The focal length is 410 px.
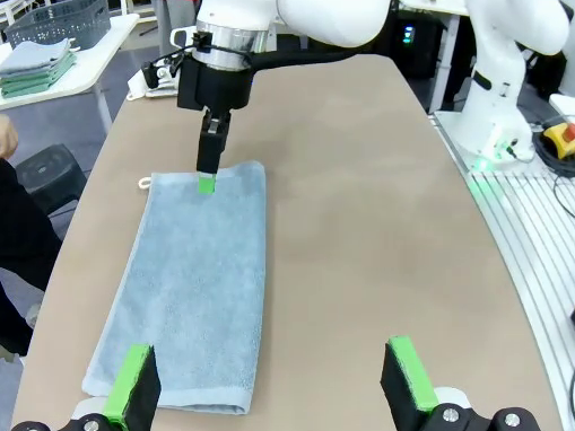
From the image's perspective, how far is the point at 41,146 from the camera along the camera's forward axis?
226.8 cm

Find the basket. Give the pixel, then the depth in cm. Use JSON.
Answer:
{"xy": [58, 31], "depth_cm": 98.9}

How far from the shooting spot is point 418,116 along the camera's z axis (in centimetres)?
73.8

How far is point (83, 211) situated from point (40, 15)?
96.6 cm

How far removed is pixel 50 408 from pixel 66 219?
1592 millimetres

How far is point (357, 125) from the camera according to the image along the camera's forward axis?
710mm

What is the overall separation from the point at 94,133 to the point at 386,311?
7.779 feet

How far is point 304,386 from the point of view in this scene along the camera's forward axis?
38.5cm

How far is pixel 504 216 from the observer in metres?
0.757

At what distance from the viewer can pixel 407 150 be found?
2.169 feet

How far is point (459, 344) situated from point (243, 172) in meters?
0.379

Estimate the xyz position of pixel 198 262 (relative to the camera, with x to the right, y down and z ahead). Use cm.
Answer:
(-10.9, 5.7, 49.3)

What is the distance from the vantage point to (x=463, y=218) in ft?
1.806

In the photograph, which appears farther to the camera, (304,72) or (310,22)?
(304,72)

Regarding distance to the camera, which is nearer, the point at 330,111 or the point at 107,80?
the point at 330,111

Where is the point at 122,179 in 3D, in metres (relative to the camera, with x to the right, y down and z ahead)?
(-0.257, -0.058, 0.608)

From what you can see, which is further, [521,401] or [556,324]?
[556,324]

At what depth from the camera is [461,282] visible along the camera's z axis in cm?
47.3
